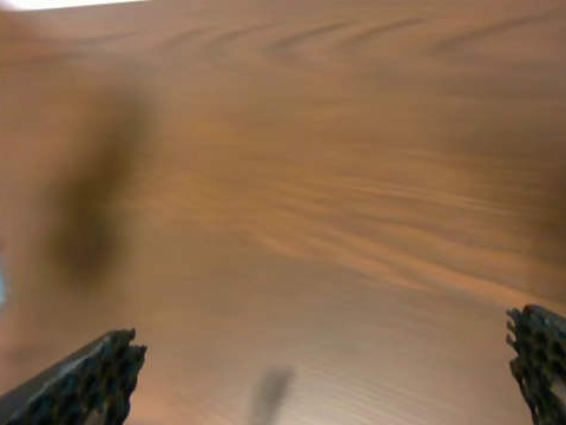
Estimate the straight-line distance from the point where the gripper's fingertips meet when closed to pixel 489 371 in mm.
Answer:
243

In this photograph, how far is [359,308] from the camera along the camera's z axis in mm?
330

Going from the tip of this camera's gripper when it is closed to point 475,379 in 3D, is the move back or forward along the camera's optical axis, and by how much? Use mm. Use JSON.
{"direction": "forward", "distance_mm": 178}

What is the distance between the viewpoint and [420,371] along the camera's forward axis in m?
0.292

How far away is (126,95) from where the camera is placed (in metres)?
0.597

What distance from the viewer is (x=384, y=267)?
0.331 metres

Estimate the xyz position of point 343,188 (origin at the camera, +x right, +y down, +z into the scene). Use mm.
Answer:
(61, -24, 375)

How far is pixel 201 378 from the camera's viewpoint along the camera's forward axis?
1.244ft

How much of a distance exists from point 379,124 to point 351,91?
2.18 inches

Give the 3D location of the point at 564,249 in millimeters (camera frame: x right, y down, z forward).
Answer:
(213, 28, 273)

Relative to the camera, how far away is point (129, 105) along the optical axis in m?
0.585

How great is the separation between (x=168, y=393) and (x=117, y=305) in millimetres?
129

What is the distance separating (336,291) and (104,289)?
0.299 metres

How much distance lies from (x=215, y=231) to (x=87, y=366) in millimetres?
349

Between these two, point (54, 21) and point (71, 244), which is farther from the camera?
point (54, 21)

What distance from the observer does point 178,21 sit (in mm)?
600

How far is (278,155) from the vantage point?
425 millimetres

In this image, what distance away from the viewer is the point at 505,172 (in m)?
0.310

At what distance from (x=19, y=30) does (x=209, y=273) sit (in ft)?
2.497

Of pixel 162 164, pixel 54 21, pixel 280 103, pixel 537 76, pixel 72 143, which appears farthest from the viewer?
pixel 54 21

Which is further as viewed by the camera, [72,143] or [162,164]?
[72,143]

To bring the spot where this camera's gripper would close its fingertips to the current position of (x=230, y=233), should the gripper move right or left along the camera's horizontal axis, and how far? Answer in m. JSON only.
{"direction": "left", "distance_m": 0.063}

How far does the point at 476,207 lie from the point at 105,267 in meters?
0.431

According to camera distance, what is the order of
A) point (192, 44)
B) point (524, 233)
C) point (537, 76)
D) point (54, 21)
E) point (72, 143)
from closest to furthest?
point (524, 233) < point (537, 76) < point (192, 44) < point (72, 143) < point (54, 21)

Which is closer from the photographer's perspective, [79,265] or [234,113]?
[234,113]

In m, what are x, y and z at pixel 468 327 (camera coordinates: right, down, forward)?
(0.144, 0.089, 0.286)

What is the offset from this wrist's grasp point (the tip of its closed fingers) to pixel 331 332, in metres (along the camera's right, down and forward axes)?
(0.037, 0.071, 0.240)
